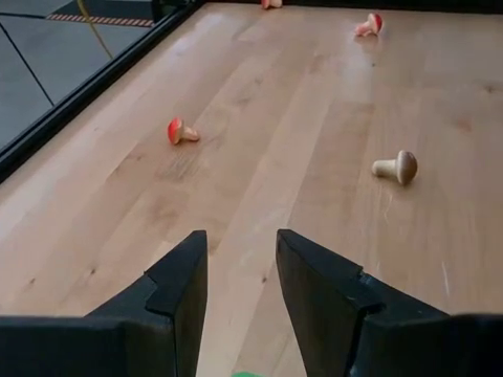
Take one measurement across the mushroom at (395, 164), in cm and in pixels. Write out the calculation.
Real span ≈ 2.5 cm
Edge pixels: (391, 177), (400, 151)
Span in the image = √((400 − 391)² + (177 − 151)²) = 28 px
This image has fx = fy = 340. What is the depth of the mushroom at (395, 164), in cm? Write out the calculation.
Depth = focal length × real span / span in the image = 340 × 2.5 / 28 = 30.4 cm
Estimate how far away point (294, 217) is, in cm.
29.4
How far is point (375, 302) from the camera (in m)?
0.062
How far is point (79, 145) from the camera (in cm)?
40.0
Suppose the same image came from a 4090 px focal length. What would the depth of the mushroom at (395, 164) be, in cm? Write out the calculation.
Depth = focal length × real span / span in the image = 4090 × 2.5 / 28 = 365.2 cm
